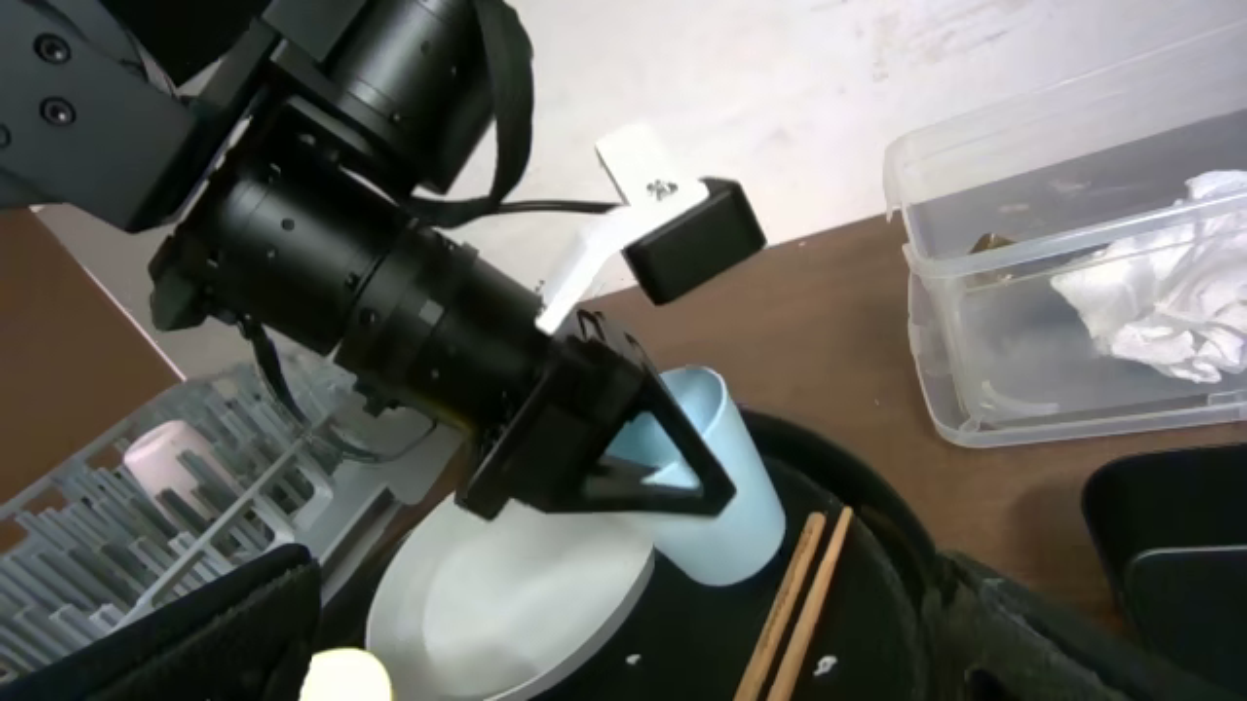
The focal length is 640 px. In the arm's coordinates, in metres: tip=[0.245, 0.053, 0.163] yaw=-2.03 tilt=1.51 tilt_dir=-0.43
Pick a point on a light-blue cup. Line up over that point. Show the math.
Light-blue cup: pixel (721, 548)
Where the gripper would land: below the picture
Error right in the picture ≈ -0.016 m
Error up in the picture ≈ 0.143 m
Picture right, in the arm's axes = (cos(yaw), sin(yaw)) = (cos(-2.03), sin(-2.03)) = (-0.443, -0.896)
Picture up, in the arm's axes = (-sin(yaw), cos(yaw)) = (0.896, -0.443)
Move = error right × picture right + error up × picture up = -0.016 × (-0.443, -0.896) + 0.143 × (0.896, -0.443) = (0.135, -0.049) m
New position = tip + move = (0.245, 0.053) + (0.135, -0.049) = (0.380, 0.004) m
Distance to move = √(0.135² + (-0.049)²) = 0.144 m
Lined up to begin with (within 0.02 m)? 0.144 ≥ 0.02, so no
